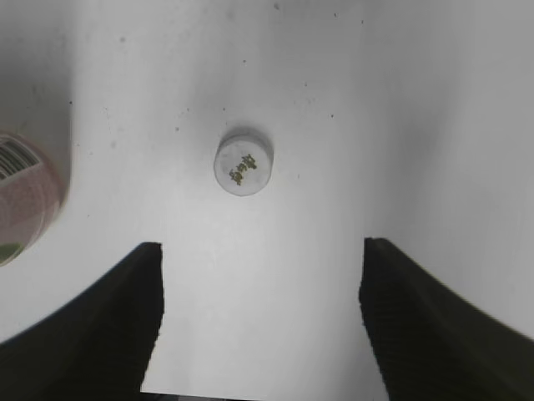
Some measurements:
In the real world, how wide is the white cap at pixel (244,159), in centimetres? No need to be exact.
3 cm
